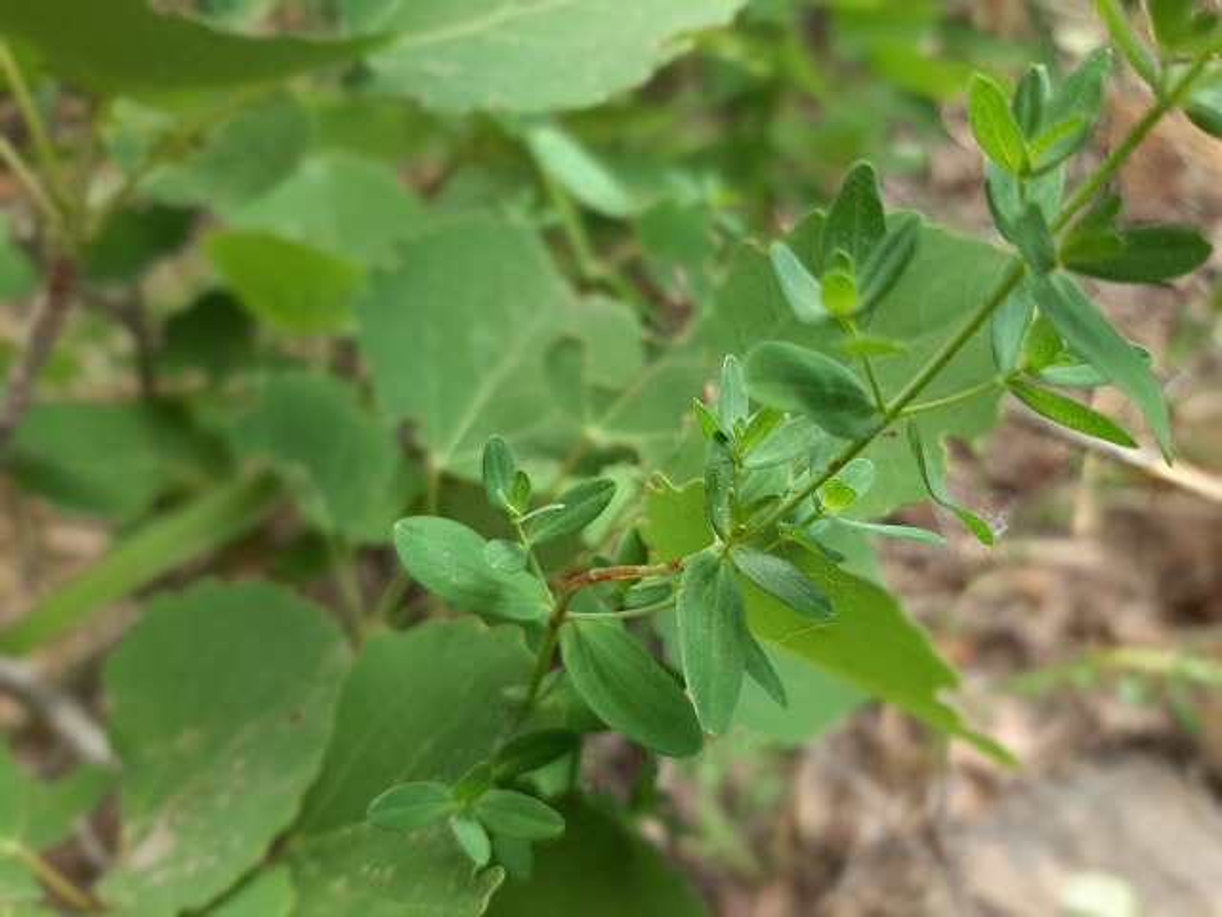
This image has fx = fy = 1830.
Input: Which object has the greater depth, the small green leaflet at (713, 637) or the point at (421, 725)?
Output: point at (421, 725)
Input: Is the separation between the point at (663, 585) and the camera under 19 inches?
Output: yes
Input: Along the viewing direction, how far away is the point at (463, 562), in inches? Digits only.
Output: 8.9
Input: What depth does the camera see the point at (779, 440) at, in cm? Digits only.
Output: 21.5
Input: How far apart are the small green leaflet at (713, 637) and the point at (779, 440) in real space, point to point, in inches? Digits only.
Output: 1.0
